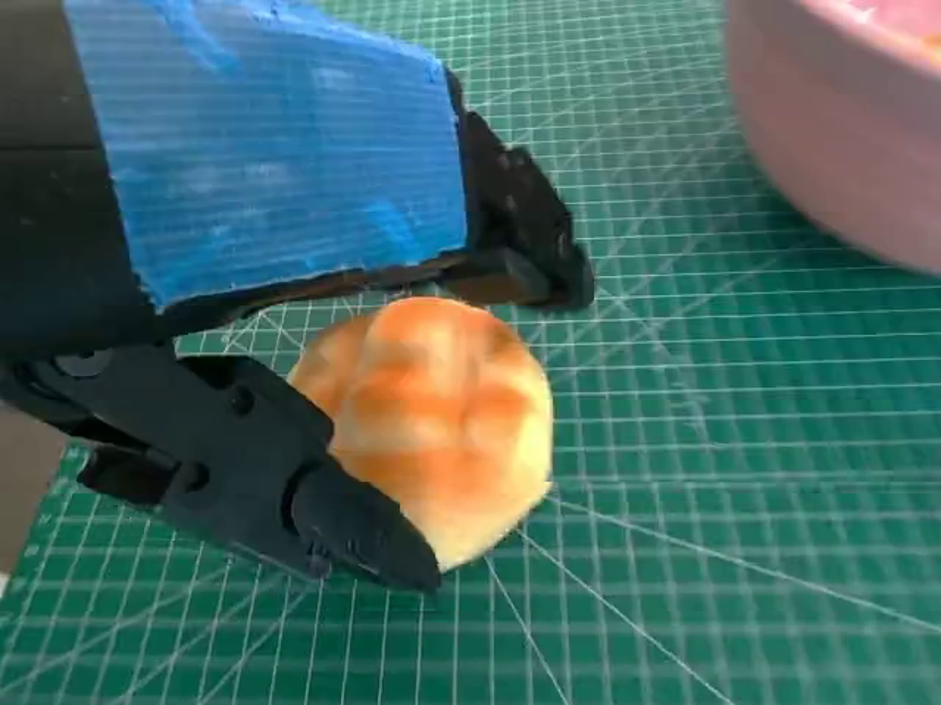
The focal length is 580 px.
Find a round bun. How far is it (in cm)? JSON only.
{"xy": [428, 425], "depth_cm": 13.4}
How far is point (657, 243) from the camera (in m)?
0.216
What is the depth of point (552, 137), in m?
0.252
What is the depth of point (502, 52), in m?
0.288
